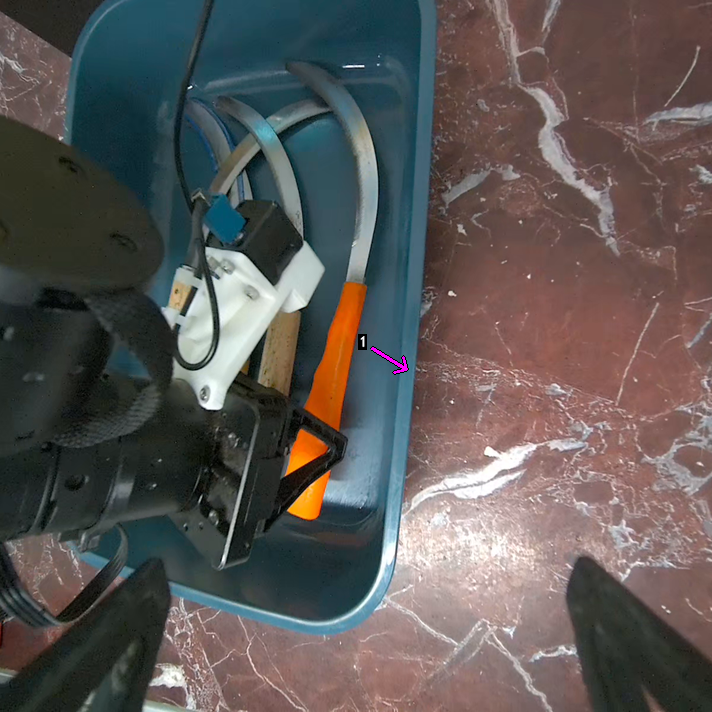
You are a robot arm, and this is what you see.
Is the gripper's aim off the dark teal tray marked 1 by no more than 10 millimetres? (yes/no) no
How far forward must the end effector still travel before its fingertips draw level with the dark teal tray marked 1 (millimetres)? ~117 millimetres
